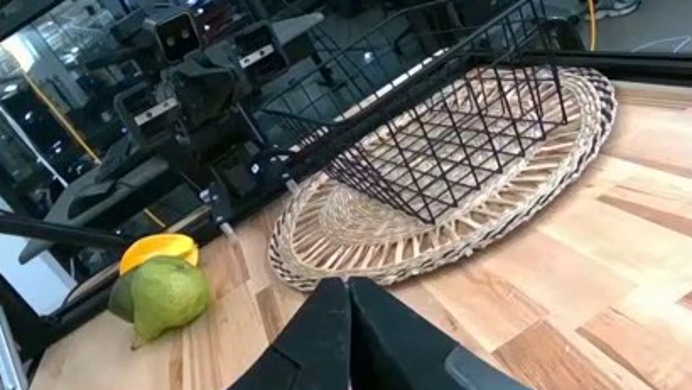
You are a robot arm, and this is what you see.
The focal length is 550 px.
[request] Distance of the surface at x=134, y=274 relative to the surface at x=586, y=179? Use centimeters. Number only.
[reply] 43.9
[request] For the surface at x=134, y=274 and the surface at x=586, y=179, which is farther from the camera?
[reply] surface at x=134, y=274
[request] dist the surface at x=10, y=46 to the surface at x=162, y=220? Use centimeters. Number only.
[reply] 282.6
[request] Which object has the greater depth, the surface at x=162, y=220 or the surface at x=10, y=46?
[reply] surface at x=10, y=46
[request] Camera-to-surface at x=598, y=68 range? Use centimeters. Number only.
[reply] 56.6
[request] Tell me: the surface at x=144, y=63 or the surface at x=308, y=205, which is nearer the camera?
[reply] surface at x=144, y=63
